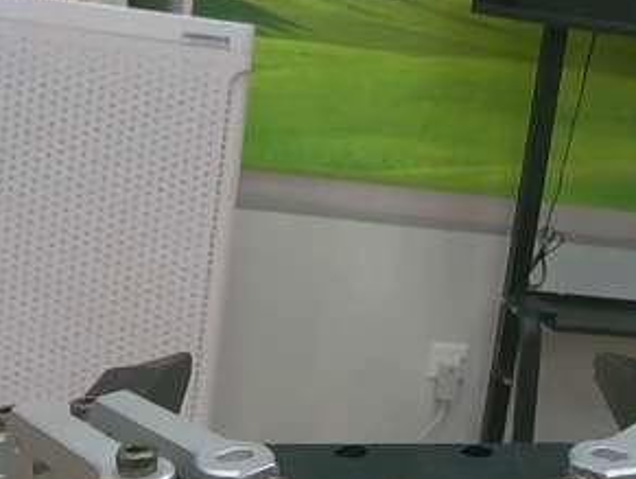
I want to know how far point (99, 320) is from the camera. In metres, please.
around 1.374 metres
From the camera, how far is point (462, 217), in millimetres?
around 1926 millimetres
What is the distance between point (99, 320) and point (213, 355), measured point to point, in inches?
around 7.3 inches
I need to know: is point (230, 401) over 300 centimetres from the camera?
no
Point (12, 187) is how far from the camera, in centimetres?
around 132.2 centimetres
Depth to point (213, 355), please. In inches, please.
around 54.9 inches
